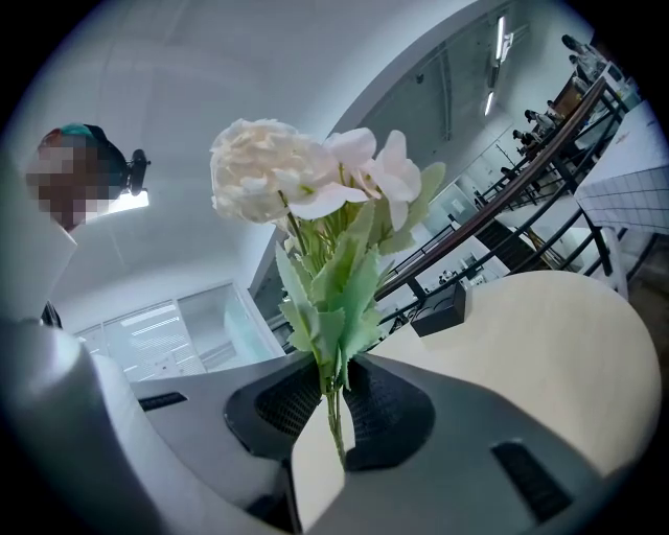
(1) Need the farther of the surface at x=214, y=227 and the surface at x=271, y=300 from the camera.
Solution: The surface at x=271, y=300.
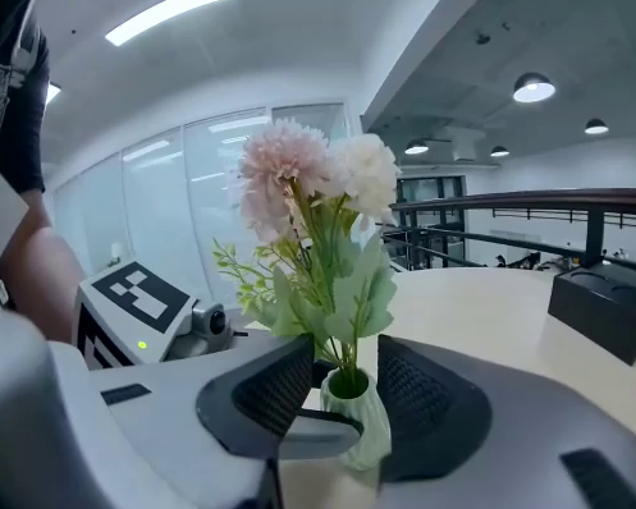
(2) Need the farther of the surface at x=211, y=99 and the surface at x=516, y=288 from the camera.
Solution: The surface at x=211, y=99.
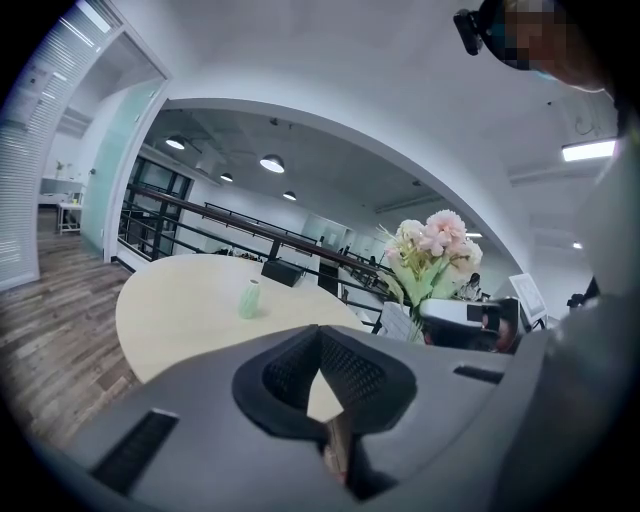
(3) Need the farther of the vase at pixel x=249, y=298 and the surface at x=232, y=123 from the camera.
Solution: The surface at x=232, y=123.
